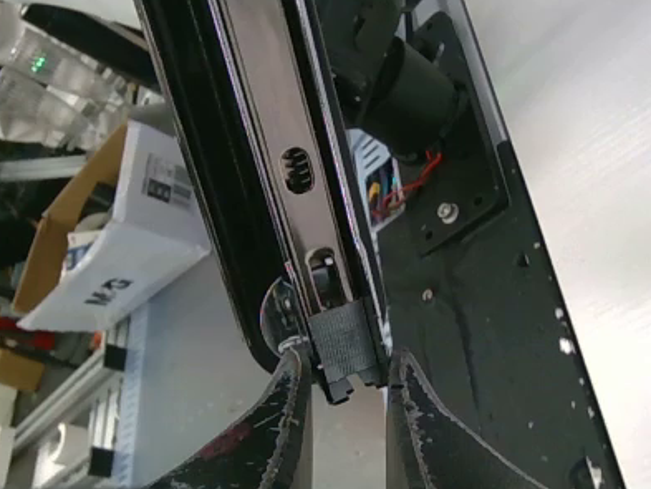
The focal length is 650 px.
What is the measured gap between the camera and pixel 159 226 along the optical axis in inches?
24.76

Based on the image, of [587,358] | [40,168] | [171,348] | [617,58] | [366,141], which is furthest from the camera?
[40,168]

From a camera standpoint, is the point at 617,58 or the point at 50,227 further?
the point at 50,227

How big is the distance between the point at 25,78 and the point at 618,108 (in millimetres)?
1093

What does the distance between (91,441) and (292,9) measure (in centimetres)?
72.1

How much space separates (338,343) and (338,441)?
0.304 meters

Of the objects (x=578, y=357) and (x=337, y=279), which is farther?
(x=578, y=357)

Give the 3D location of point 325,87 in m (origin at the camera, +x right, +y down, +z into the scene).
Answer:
(0.000, -0.029, 0.123)

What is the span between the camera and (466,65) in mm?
449

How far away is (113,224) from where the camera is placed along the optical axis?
23.73 inches

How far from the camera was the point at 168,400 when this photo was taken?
62.1cm

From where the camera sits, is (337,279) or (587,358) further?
(587,358)

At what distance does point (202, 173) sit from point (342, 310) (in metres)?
0.040

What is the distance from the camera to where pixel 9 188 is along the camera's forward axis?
125.39 inches

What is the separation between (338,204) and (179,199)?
555mm

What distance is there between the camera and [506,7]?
1.475 feet

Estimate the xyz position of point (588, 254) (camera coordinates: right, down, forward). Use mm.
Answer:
(135, 5, 323)

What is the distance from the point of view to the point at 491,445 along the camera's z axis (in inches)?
12.72

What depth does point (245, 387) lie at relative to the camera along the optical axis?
525 mm

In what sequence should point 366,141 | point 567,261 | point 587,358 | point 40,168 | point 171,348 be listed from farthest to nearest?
1. point 40,168
2. point 171,348
3. point 366,141
4. point 567,261
5. point 587,358

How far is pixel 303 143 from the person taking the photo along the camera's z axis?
0.406ft

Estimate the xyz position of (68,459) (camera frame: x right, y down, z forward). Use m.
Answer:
(-0.284, 0.239, 0.726)
